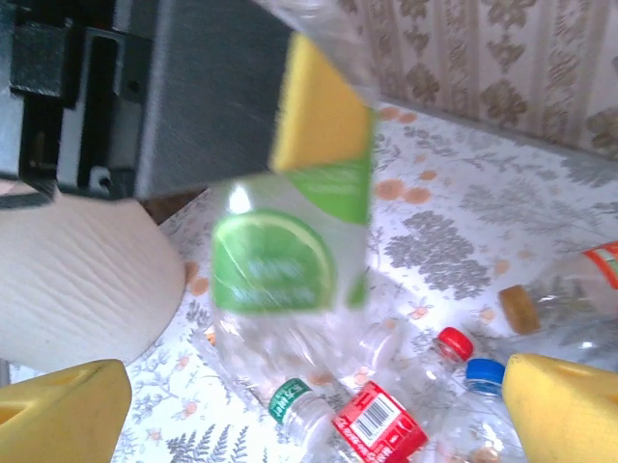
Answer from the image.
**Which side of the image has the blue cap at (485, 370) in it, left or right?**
Right.

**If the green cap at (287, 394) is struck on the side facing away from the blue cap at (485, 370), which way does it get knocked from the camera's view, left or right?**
Right.

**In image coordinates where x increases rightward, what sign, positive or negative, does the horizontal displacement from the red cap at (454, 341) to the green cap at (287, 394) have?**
Negative.

